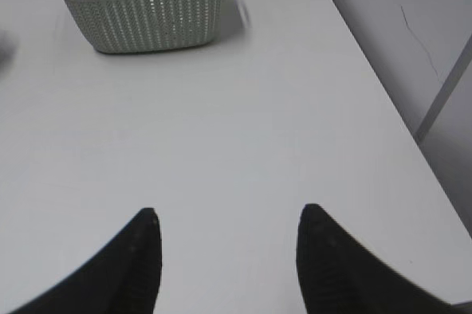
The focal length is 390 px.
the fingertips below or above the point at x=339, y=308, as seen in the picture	above
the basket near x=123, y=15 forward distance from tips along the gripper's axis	16.0 inches
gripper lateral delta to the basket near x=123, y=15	left 4.8 inches
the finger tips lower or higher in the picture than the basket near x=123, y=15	lower
